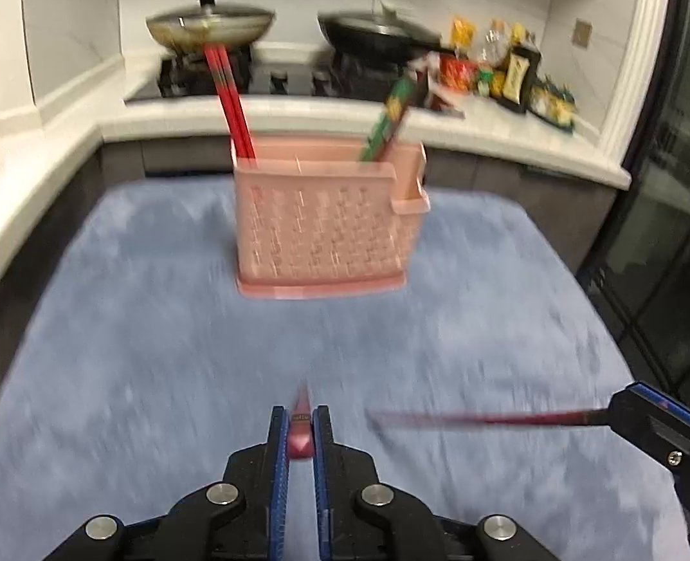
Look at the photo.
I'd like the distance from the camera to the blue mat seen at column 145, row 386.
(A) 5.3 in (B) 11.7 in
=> (B)
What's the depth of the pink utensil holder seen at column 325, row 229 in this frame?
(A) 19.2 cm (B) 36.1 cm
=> (B)
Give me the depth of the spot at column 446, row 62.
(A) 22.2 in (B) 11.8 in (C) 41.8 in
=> (C)
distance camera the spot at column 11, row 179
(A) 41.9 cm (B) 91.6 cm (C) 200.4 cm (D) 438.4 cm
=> (A)
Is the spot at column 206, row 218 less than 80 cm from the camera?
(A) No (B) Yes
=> (B)
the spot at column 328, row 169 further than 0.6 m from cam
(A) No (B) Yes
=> (A)
